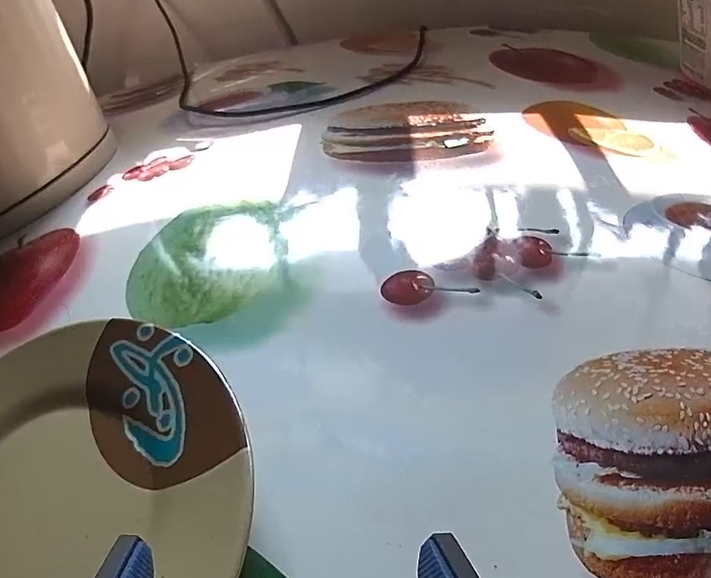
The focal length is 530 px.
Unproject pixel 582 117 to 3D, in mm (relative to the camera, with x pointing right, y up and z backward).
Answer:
(134, 107, -280)

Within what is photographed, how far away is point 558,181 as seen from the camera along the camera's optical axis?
231 millimetres

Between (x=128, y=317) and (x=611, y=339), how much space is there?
182 mm

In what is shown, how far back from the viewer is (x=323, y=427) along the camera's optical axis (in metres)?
0.15

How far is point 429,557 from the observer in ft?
0.34

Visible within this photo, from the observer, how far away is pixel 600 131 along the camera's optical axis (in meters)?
0.27

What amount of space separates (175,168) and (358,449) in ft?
0.71

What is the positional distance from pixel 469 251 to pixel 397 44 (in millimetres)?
284

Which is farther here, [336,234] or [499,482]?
[336,234]

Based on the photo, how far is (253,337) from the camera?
0.590 ft

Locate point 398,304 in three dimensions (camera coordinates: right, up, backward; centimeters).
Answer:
(1.5, -0.5, -18.3)

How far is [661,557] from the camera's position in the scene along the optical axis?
0.11 metres

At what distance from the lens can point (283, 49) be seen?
0.45 metres

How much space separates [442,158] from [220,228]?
11.2 centimetres

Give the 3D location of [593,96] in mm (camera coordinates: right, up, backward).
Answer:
(156, 132, -304)

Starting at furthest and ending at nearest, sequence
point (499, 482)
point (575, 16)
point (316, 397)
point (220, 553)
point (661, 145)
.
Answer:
point (575, 16) > point (661, 145) > point (316, 397) > point (499, 482) > point (220, 553)

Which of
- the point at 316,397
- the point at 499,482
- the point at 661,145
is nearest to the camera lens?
the point at 499,482

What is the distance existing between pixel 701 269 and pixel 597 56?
266 millimetres

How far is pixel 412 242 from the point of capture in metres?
0.21

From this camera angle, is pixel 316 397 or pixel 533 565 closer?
pixel 533 565

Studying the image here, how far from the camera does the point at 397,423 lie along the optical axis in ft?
0.48

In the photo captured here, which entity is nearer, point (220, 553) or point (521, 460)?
point (220, 553)

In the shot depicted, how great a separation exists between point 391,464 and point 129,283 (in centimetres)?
14.3
